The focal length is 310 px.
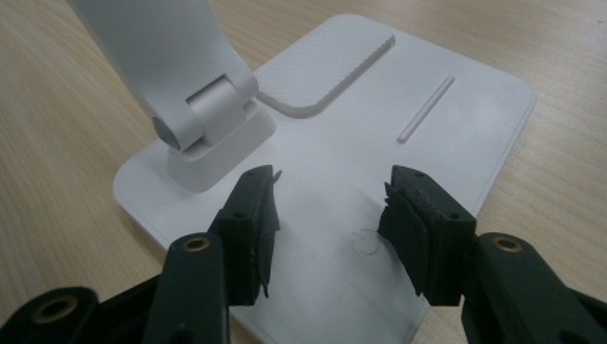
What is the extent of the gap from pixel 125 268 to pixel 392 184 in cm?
10.4

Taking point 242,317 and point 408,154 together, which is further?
point 408,154

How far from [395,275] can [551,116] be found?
13.1 centimetres

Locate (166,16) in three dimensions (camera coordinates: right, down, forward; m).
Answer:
(-0.042, -0.048, 0.095)

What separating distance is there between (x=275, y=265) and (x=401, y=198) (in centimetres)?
4.7

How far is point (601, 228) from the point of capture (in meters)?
0.12

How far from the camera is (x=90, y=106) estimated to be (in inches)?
6.99

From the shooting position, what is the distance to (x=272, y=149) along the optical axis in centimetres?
13.1

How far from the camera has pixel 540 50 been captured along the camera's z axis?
0.643 ft

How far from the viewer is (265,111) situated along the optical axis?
5.18 inches

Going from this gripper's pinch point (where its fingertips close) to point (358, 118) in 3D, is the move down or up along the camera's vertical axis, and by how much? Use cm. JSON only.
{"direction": "up", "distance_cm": 3.1}

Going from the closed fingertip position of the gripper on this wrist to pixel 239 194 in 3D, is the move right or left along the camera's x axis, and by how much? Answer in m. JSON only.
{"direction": "left", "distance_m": 0.025}

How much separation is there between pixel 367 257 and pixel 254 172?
1.85 inches

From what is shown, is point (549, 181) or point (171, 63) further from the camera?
point (549, 181)

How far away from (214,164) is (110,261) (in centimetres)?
5.6

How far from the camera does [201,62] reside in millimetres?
105

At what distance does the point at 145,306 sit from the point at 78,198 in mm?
104

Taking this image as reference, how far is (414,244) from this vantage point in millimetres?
76

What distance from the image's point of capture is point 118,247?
0.12 m

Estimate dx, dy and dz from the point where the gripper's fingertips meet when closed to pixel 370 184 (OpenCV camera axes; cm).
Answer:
(1.7, -0.2, 0.9)

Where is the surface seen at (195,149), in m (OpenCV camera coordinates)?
(-0.039, -0.008, 0.114)

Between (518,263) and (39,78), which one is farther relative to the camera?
(39,78)

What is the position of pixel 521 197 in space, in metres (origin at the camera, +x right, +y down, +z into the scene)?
(0.093, 0.011, 0.132)

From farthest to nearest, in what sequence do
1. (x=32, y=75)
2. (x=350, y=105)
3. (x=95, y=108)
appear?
(x=32, y=75) → (x=95, y=108) → (x=350, y=105)

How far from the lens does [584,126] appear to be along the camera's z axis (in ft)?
0.51

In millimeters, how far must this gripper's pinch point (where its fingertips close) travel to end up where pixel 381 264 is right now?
31

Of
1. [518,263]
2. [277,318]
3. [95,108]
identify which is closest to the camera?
[518,263]
